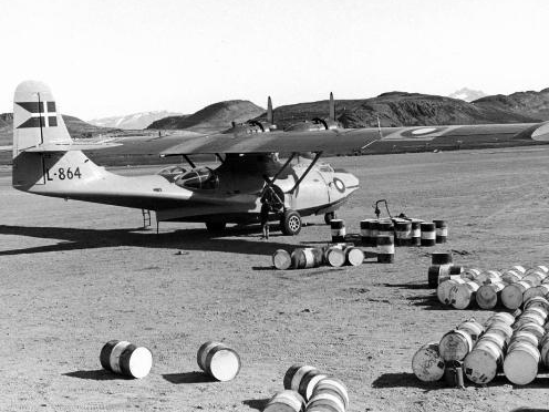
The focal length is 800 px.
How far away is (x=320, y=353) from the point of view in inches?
460

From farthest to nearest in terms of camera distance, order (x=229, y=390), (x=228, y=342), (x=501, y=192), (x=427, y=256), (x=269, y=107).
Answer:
(x=501, y=192) → (x=269, y=107) → (x=427, y=256) → (x=228, y=342) → (x=229, y=390)

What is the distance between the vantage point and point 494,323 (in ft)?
35.3

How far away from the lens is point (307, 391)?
890cm

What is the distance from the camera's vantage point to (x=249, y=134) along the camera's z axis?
2744cm

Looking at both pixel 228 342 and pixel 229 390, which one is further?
pixel 228 342

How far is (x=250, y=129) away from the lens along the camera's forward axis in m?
27.9

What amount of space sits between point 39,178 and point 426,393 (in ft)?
57.1

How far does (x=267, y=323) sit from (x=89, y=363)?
3.36m

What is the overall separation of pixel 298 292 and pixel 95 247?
10.1m

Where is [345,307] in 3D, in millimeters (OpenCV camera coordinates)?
(1324, 1877, 14805)

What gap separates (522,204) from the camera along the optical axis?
32.0 m

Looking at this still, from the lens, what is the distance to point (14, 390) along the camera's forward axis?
10413mm

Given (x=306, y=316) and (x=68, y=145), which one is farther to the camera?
(x=68, y=145)

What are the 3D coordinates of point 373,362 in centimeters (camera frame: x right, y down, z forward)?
(139, 219, 1119)

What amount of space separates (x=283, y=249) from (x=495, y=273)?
6.98 meters

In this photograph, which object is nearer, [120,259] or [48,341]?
[48,341]

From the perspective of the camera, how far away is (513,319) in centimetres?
1128

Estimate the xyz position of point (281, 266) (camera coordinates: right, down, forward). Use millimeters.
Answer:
(171, 1435, 18970)

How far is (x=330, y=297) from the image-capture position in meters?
15.8

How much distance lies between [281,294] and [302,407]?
7947 millimetres

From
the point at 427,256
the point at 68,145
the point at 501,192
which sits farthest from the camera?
the point at 501,192

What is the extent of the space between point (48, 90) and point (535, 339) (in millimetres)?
19292
